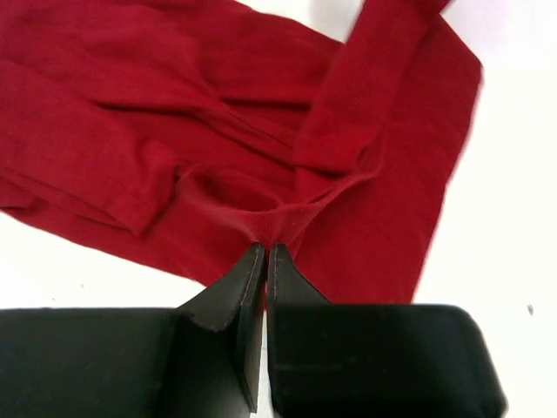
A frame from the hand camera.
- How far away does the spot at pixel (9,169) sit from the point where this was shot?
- I'd say 286 mm.
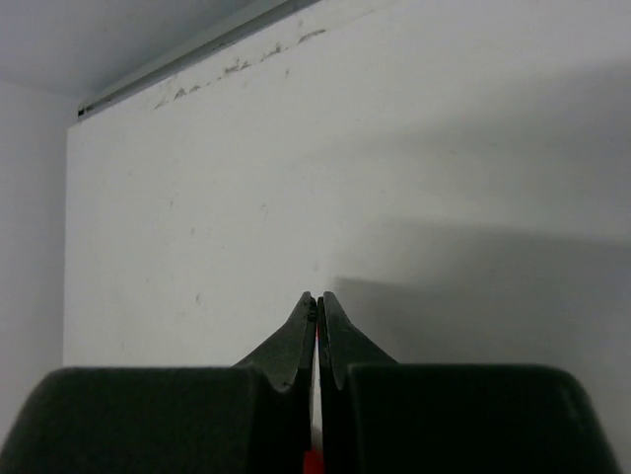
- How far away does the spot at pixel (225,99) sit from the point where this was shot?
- I'd say 241 mm.
